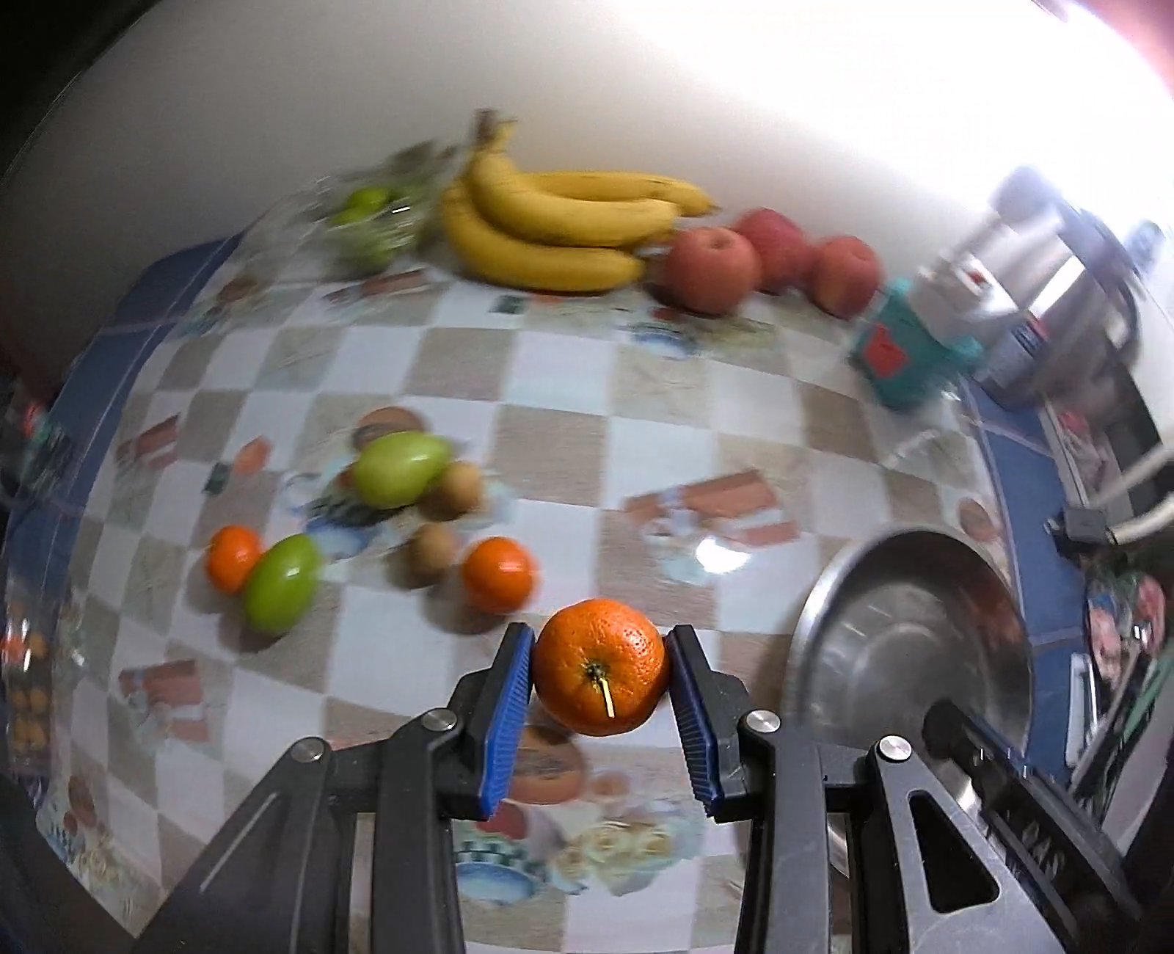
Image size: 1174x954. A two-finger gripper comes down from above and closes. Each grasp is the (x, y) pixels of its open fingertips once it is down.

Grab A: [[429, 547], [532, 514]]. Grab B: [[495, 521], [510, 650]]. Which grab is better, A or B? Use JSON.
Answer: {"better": "B", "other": "slips"}

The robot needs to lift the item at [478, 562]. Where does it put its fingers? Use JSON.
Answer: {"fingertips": [[448, 603], [553, 564]]}

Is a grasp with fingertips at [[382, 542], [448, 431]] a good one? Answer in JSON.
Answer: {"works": true}

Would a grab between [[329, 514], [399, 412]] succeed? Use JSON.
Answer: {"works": false, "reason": "slips"}

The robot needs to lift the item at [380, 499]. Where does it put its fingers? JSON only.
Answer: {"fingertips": [[357, 511], [479, 454]]}

